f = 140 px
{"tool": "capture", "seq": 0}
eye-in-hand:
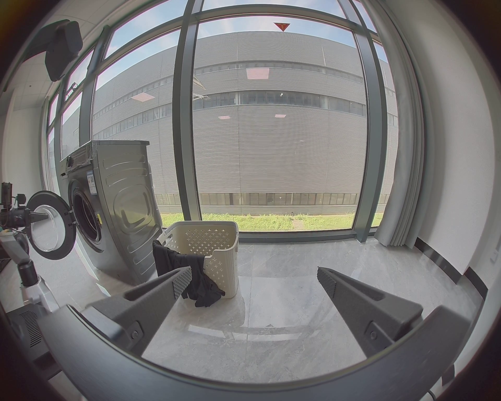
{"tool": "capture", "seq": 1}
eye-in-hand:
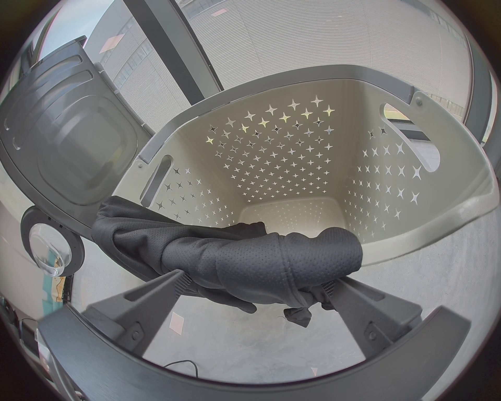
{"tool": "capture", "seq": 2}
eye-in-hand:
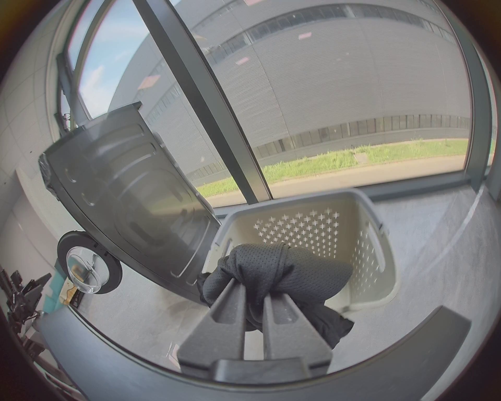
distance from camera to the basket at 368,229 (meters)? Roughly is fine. Around 0.22m
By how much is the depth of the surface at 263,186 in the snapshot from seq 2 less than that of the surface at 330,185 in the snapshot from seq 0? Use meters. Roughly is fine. 0.23m
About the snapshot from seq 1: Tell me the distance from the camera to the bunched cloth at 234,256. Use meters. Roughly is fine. Around 0.08m
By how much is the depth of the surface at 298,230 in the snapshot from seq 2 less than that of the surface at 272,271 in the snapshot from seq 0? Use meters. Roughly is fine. 0.40m
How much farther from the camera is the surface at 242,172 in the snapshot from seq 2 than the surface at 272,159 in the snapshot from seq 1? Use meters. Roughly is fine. 0.31m
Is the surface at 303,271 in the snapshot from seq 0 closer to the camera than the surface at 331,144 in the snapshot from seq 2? Nope
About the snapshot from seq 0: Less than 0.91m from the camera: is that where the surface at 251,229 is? Nope
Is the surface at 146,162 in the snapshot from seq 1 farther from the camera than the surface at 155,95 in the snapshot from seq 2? Nope
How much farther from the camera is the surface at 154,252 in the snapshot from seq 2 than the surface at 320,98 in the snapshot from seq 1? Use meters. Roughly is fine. 0.21m
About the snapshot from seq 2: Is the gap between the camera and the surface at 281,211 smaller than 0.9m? Yep
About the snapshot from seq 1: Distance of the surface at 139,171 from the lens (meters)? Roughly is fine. Around 0.18m
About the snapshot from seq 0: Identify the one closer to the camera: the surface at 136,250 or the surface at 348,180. The surface at 136,250
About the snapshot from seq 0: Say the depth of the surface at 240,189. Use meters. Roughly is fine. Around 1.06m
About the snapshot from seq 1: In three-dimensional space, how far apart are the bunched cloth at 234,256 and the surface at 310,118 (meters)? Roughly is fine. Around 0.26m
